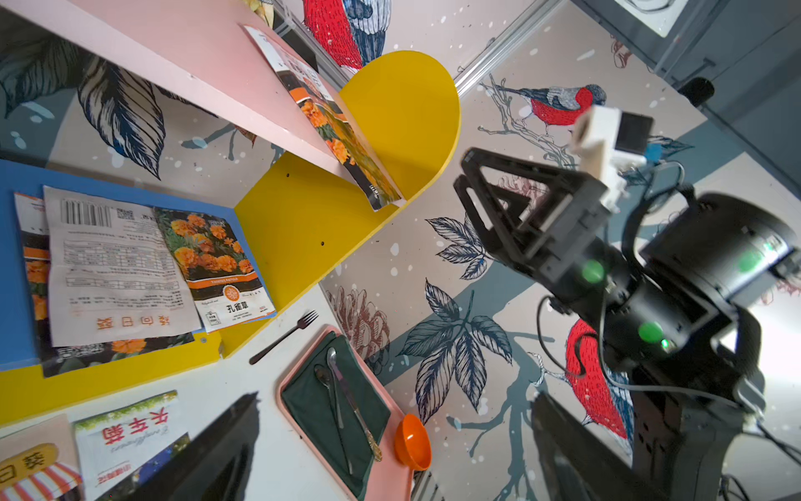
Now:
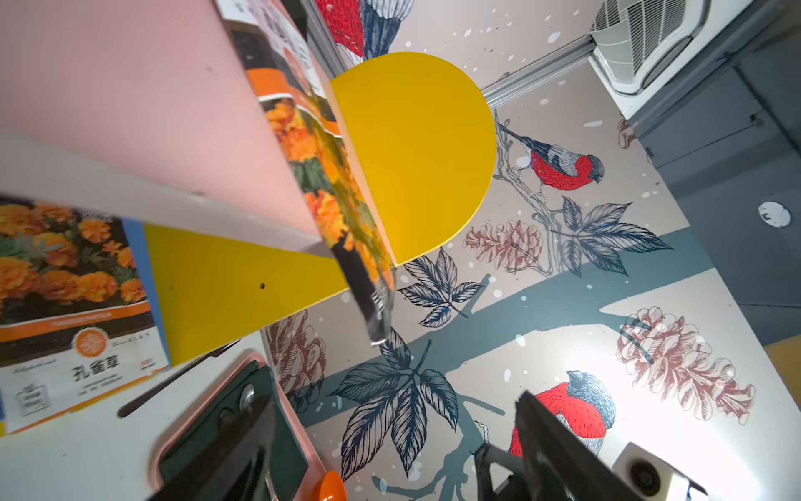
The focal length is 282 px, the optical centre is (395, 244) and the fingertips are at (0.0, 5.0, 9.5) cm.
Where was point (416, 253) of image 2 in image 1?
[417, 189]
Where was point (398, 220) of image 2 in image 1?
[398, 170]
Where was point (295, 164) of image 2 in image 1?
[318, 128]
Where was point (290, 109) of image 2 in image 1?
[311, 104]
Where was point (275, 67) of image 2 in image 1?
[300, 86]
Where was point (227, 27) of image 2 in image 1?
[275, 72]
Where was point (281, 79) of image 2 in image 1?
[304, 91]
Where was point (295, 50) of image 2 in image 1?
[310, 77]
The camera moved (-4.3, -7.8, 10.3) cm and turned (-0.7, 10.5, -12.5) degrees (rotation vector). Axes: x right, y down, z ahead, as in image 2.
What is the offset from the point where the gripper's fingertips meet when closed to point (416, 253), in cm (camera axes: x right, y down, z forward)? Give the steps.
Same point in image 1: (417, 189)
Lens distortion: small, but non-square pixels can throw off triangulation
Estimated depth ≈ 26.1 cm
Right of the camera = (x - centre x) · depth / focal length = (416 - 395) · 26.1 / 282 = 1.9 cm
Down from the camera = (y - centre y) · depth / focal length = (253 - 244) · 26.1 / 282 = 0.8 cm
Offset = (right, down, depth) - fingertips = (1.9, 0.8, 26.1) - (0.0, 5.0, 9.5) = (1.9, -4.2, 16.6) cm
Would closing now pinch that exact spot? no
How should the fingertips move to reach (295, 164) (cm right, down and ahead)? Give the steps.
Same point in image 1: (318, 128)
Lens distortion: small, but non-square pixels can throw off triangulation
Estimated depth ≈ 11.0 cm
Right of the camera ≈ -3.9 cm
Down from the camera ≈ -2.9 cm
Offset = (right, down, depth) - fingertips = (-3.9, -2.9, 11.0) - (0.0, 5.0, 9.5) = (-3.9, -7.9, 1.5) cm
Would closing now pinch that exact spot? no
